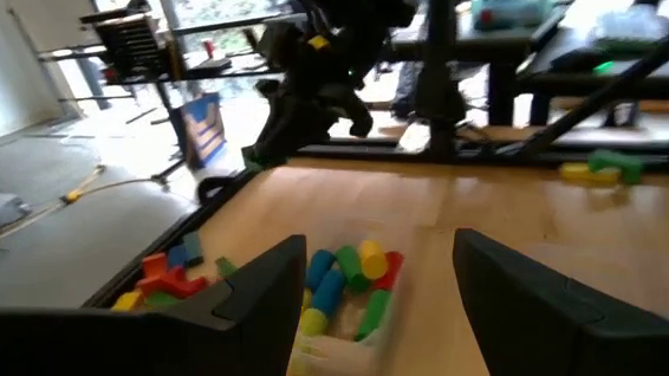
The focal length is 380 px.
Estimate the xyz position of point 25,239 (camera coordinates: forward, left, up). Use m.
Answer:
(2.488, 2.034, -0.338)

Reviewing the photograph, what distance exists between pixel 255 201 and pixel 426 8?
442 mm

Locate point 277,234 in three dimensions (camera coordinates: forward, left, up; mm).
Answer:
(609, 91, -74)

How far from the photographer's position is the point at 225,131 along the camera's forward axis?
3355 mm

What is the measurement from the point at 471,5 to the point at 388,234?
2.661 ft

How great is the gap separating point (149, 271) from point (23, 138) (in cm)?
489.3

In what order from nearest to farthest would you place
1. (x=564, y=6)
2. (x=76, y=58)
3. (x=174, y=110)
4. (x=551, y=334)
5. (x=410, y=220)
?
1. (x=551, y=334)
2. (x=410, y=220)
3. (x=564, y=6)
4. (x=174, y=110)
5. (x=76, y=58)

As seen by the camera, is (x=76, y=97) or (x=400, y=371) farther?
(x=76, y=97)

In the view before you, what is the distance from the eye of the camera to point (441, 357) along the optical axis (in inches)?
15.20

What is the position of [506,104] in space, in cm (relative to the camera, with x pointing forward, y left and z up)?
(97.2, -44.0, 21.3)

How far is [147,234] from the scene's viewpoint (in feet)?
7.71

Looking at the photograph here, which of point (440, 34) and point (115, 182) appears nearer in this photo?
point (440, 34)

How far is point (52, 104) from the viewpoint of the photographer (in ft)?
13.85

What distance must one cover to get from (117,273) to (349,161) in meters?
1.80

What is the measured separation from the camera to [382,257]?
44.2 cm

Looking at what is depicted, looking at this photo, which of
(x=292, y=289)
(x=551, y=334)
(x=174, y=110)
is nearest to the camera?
(x=551, y=334)

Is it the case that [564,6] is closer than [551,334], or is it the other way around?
[551,334]

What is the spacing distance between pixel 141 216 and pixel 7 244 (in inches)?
33.87

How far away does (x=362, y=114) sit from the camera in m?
0.37

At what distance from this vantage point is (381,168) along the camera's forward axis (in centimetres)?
74.5

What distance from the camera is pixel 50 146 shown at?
13.069ft

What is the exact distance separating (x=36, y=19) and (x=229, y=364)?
456.7 cm

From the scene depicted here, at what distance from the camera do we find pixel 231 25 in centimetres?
348.0
